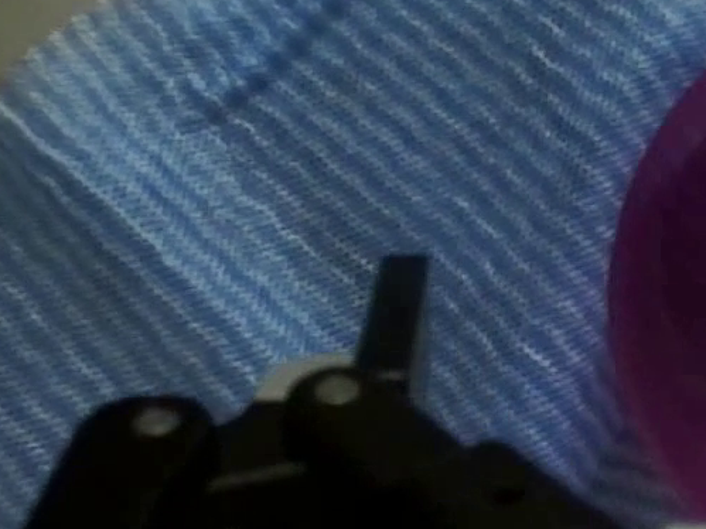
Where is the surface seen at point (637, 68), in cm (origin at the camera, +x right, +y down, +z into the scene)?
(6.3, -4.4, 22.3)

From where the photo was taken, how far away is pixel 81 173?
9.13 inches

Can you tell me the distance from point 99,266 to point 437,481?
0.504 feet

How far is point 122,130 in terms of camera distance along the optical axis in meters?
0.237

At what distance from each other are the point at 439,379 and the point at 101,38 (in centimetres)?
10.8

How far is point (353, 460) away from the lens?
107 millimetres

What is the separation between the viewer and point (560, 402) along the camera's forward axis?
0.223 metres

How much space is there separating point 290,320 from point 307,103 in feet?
0.164

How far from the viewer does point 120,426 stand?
11.3cm

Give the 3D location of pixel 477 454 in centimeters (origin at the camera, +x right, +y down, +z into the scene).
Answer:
(1.2, 1.8, 9.8)

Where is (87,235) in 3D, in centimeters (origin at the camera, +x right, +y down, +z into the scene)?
(-5.7, -0.7, 23.4)

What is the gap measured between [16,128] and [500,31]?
108 mm

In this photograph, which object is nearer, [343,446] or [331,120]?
[343,446]

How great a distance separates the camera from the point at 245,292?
0.235 meters

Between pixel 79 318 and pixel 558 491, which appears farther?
pixel 79 318

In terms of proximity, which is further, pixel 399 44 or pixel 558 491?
pixel 399 44

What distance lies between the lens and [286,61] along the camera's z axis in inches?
9.53

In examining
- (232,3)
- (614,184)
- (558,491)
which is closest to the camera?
(558,491)

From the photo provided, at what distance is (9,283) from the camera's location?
9.44 inches

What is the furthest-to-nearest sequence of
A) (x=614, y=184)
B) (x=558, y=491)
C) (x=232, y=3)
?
(x=232, y=3) → (x=614, y=184) → (x=558, y=491)

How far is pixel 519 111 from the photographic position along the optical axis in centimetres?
23.2

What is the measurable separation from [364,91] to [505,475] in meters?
0.157

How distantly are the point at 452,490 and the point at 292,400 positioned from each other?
0.030m
